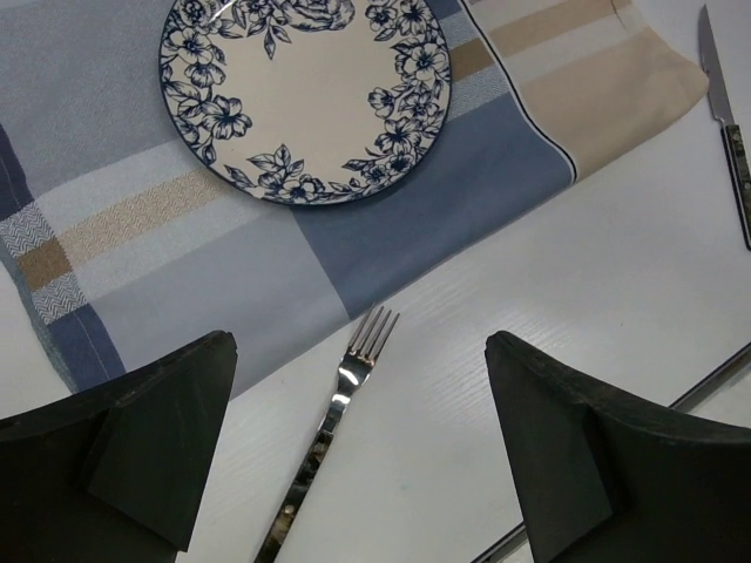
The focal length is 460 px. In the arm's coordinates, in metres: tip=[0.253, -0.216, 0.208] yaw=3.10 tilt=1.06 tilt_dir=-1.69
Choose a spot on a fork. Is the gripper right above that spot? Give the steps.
Fork: pixel (366, 345)
Spot straight below the gripper: (335, 353)
Gap right in the picture: about 0.023 m
Gap up in the picture: about 0.005 m
Picture right, in the arm's axes = (cos(yaw), sin(yaw)) = (cos(3.10), sin(3.10)) = (-0.999, 0.042)
Picture up, in the arm's axes = (-sin(yaw), cos(yaw)) = (-0.042, -0.999)
Move = gap right * picture right + gap up * picture up = 0.023 * (-0.999, 0.042) + 0.005 * (-0.042, -0.999) = (-0.023, -0.004) m
Goal = tip + move = (0.253, -0.216) + (-0.023, -0.004) = (0.230, -0.220) m
Length of the move = sqrt((-0.023)^2 + (-0.004)^2) = 0.023 m
Lined up (within 0.02 m)? 0.023 >= 0.02, so no
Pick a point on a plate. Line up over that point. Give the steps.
Plate: pixel (311, 102)
Spot straight below the gripper: (335, 353)
Gap right in the picture: about -0.021 m
Gap up in the picture: about 0.190 m
Picture right, in the arm's axes = (cos(yaw), sin(yaw)) = (cos(3.10), sin(3.10)) = (-0.999, 0.042)
Picture up, in the arm's axes = (-sin(yaw), cos(yaw)) = (-0.042, -0.999)
Move = gap right * picture right + gap up * picture up = -0.021 * (-0.999, 0.042) + 0.190 * (-0.042, -0.999) = (0.013, -0.191) m
Goal = tip + move = (0.253, -0.216) + (0.013, -0.191) = (0.266, -0.407) m
Length of the move = sqrt(0.013^2 + (-0.191)^2) = 0.191 m
Lined up before the move (within 0.02 m)? 0.191 >= 0.02, so no
